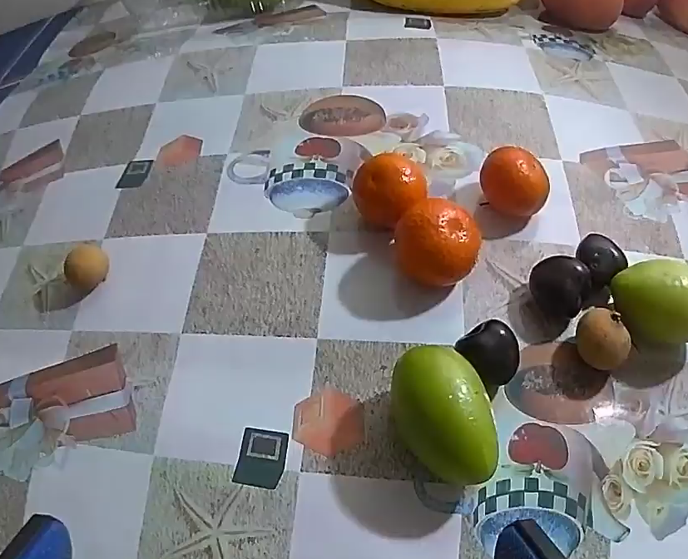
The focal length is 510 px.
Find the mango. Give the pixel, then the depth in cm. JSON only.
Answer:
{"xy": [442, 415], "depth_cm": 17.4}

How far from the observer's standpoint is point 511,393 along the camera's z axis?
8.23 inches

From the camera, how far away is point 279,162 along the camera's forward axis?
29.4 cm

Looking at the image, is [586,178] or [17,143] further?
[17,143]

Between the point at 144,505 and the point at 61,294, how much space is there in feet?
0.445

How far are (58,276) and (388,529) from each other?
228mm

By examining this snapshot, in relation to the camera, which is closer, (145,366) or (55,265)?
(145,366)

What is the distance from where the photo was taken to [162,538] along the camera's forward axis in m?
0.182

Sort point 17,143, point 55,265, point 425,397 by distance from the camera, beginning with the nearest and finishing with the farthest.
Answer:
point 425,397, point 55,265, point 17,143

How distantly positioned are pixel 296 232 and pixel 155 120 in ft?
0.506

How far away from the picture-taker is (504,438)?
19.8cm

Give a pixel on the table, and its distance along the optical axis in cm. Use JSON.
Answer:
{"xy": [185, 316], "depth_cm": 24.3}

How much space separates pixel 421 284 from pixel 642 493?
14.0 centimetres

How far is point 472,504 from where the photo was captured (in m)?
0.183

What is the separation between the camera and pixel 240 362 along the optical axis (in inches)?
8.91

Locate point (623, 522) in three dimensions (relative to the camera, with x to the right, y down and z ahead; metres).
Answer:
(0.121, 0.094, 0.173)

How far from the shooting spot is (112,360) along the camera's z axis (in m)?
0.232

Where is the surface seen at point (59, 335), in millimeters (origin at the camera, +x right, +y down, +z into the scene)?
(-152, 26, 243)

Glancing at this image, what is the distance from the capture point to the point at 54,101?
36.6 cm
